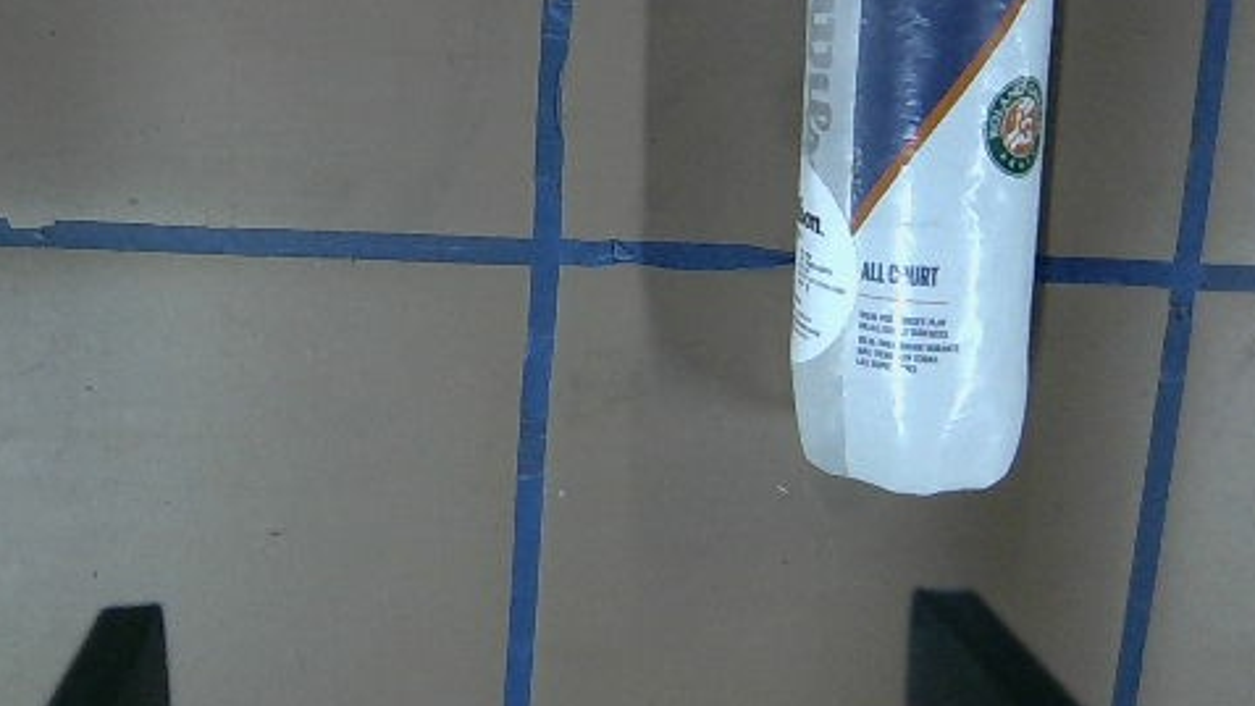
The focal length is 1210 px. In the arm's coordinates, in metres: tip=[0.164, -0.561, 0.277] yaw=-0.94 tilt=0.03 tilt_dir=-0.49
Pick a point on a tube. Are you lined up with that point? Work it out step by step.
Tube: pixel (925, 148)
Spot straight below the gripper: (452, 287)
Error right in the image ~ 0.142 m
Error up in the image ~ 0.051 m
Image right, in the arm's axes = (cos(yaw), sin(yaw)) = (cos(-0.94), sin(-0.94)) = (0.590, -0.808)
Image up, in the arm's axes = (-sin(yaw), cos(yaw)) = (0.808, 0.590)
Move = error right * image right + error up * image up = 0.142 * (0.590, -0.808) + 0.051 * (0.808, 0.590) = (0.125, -0.085) m
Target = tip + move = (0.164, -0.561) + (0.125, -0.085) = (0.289, -0.646) m
Length of the move = sqrt(0.125**2 + (-0.085)**2) = 0.151 m
Lined up (within 0.02 m)? 0.151 >= 0.02, so no
